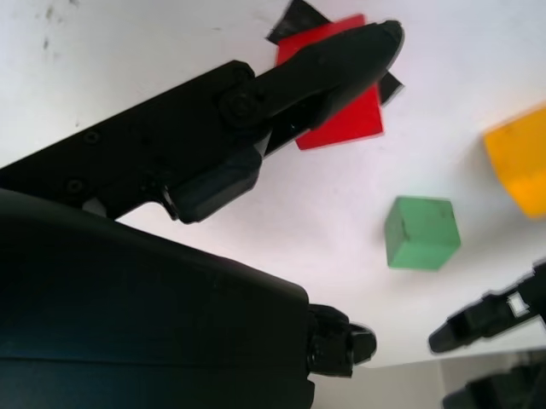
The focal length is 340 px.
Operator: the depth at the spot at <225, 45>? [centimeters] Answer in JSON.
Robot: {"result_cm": 20.0}
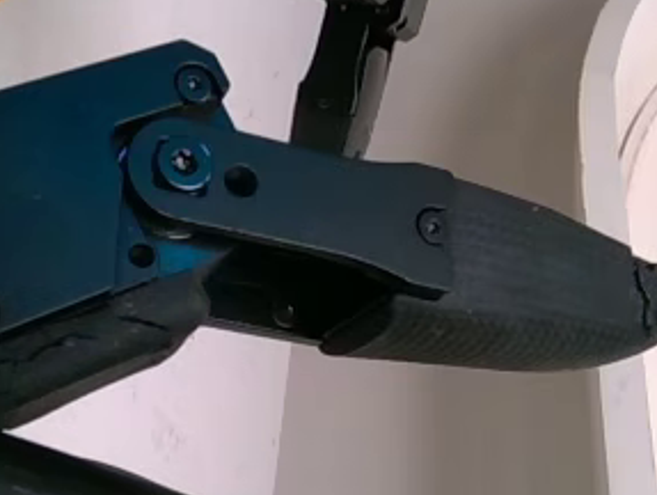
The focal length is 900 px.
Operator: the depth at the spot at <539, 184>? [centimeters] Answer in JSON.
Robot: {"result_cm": 102.7}
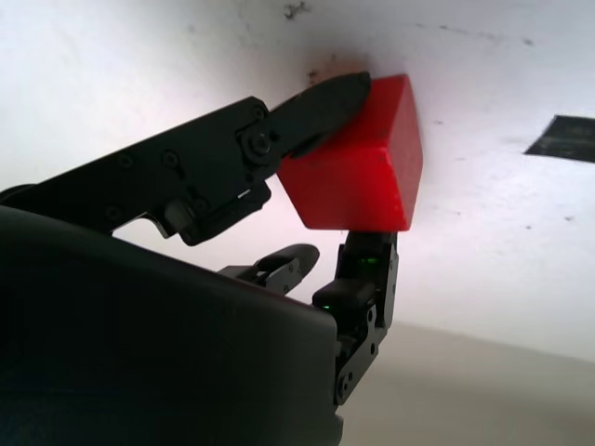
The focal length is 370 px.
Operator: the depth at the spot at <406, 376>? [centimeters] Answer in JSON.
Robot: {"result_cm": 82.6}
